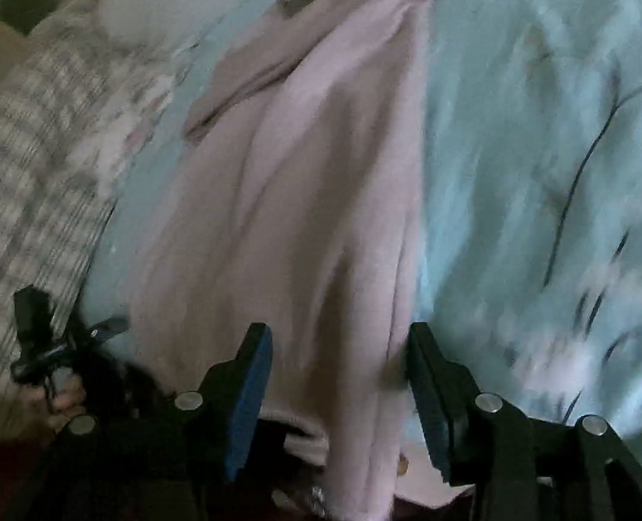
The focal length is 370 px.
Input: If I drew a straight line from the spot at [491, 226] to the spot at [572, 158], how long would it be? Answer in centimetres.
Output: 4.0 centimetres
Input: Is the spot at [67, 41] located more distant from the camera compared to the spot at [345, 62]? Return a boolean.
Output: True
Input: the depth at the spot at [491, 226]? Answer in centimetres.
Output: 12.2 centimetres
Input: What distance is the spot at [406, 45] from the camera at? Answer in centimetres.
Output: 18.5 centimetres
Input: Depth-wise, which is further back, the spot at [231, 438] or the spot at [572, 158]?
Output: The spot at [572, 158]
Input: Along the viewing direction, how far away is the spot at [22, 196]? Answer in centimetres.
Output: 61.4 centimetres
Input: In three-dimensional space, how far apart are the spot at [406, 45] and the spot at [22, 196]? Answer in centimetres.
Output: 83.0 centimetres
